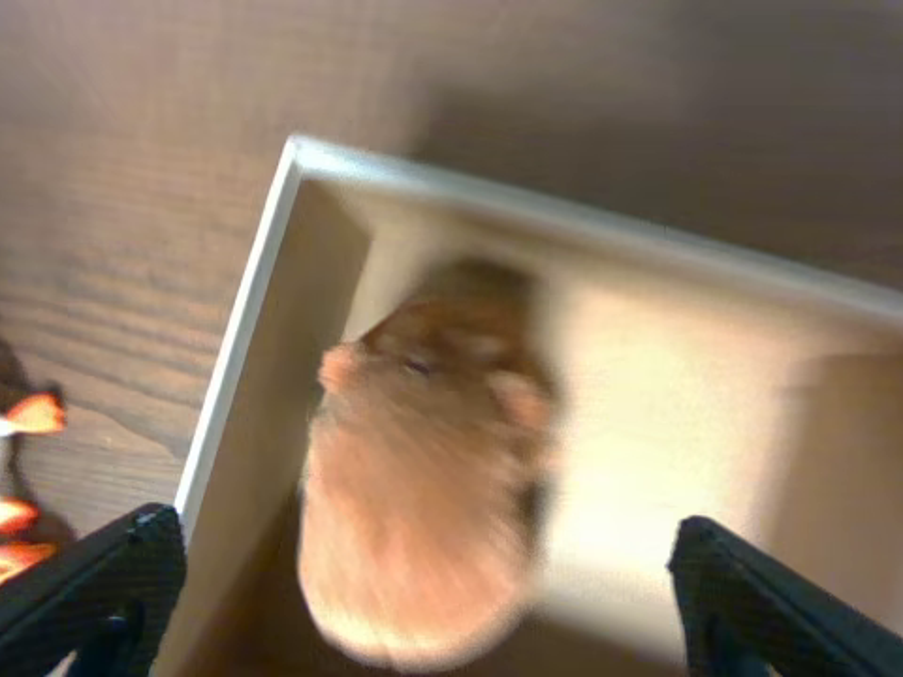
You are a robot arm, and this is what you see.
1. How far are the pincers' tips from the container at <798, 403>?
8.0 inches
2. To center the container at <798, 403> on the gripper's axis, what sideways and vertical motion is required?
5.7 inches right / 2.0 inches down
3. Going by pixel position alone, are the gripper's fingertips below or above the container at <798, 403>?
below
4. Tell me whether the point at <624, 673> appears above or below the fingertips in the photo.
below
